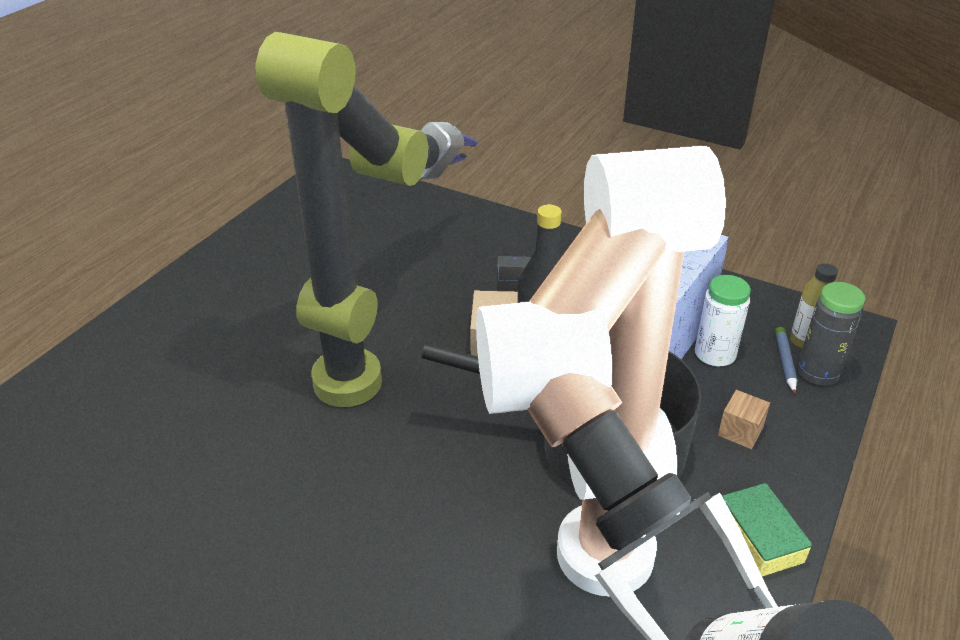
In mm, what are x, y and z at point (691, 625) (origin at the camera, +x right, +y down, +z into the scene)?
(242, 349, 1008)

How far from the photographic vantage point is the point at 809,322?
1.339 meters

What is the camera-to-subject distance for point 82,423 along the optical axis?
125.7 centimetres

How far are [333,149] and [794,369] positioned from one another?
74.9 cm

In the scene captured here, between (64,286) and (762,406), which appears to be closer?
(762,406)

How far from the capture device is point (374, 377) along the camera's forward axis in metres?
1.278

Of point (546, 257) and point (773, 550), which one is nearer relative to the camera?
point (773, 550)

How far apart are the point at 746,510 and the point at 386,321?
0.633m

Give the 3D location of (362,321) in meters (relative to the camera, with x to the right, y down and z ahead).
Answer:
(-0.161, 0.002, 1.209)

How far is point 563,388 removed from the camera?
0.701 metres

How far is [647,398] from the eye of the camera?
2.848 ft

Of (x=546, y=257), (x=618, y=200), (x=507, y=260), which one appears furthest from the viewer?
(x=507, y=260)

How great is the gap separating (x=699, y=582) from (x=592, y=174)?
1.803 ft

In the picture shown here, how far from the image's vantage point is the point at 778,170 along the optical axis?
3.596 m

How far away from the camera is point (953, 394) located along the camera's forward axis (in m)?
2.598

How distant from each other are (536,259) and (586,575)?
0.404 meters

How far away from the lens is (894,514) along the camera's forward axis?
226.5 cm
